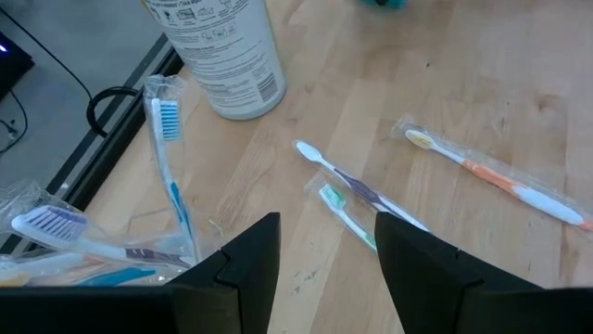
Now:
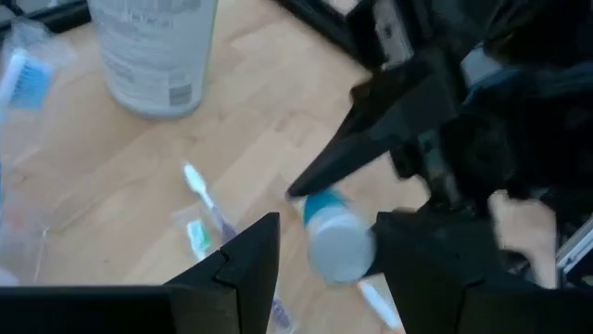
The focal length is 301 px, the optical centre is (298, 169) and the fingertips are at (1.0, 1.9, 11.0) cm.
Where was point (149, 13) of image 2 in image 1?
[216, 27]
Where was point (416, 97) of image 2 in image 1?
out of view
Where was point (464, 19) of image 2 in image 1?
out of view
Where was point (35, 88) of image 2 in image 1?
[173, 119]
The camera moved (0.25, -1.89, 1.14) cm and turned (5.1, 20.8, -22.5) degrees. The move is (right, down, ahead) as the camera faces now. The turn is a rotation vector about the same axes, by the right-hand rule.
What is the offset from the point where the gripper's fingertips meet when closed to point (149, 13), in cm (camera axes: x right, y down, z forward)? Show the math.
In image 1: (216, 27)
Lens distortion: small
Without the rotation = (216, 27) rotated by (-5.1, -20.8, 22.5) degrees = (157, -4)
Disparity in y = -4 - 13 = -17 px
Pixels from centre = -4 - 169 = -173 px
Depth = (focal length * move down - pixels from centre * move ahead) / disparity = (301 * (-1.89) - (-173) * 1.14) / (-17) = (-568.89 - (-197.22)) / (-17) = -371.67 / (-17) = 21.9 cm
Right of the camera ~ -11.0 cm
Down from the camera ~ -11.5 cm
Offset = (right, down, depth) - fingertips = (-11.0, -11.5, 21.9) - (1.0, 1.9, 11.0) = (-12.0, -13.4, 10.9) cm
Between the fingers? no
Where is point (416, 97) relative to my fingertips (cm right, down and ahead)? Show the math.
In image 1: out of view, so can't triangulate
Depth by eye ~ 12.1 cm
Right of the camera = (x - centre x) * depth / focal length = (416 - 298) * 12.1 / 301 = 4.7 cm
Down from the camera = (y - centre y) * depth / focal length = (97 - 169) * 12.1 / 301 = -2.9 cm
Offset = (right, down, depth) - fingertips = (4.7, -2.9, 12.1) - (1.0, 1.9, 11.0) = (3.7, -4.8, 1.1) cm
Between the fingers? no
